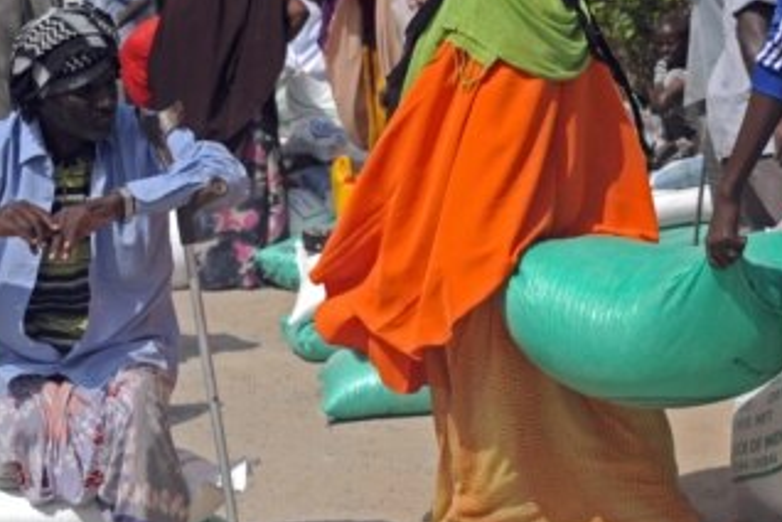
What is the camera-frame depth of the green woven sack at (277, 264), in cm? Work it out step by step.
Opposite edges: (289, 238), (289, 291)
Real size across the view ≈ 26.4 cm
Size in pixels = 291 - 238 = 53 px
Focal length ≈ 1970 px
Distance = focal length * real size / size in pixels = 1970 * 26.4 / 53 = 981.3 cm
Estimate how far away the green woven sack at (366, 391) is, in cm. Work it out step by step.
Opposite edges: (319, 399), (428, 390)
Real size across the view ≈ 38.1 cm
Size in pixels = sqrt((428 - 319)^2 + (399 - 390)^2) = 109 px
Distance = focal length * real size / size in pixels = 1970 * 38.1 / 109 = 688.6 cm
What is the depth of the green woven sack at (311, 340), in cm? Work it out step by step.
Opposite edges: (284, 321), (321, 363)
Real size across the view ≈ 22.9 cm
Size in pixels = sqrt((321 - 284)^2 + (363 - 321)^2) = 56 px
Distance = focal length * real size / size in pixels = 1970 * 22.9 / 56 = 805.6 cm
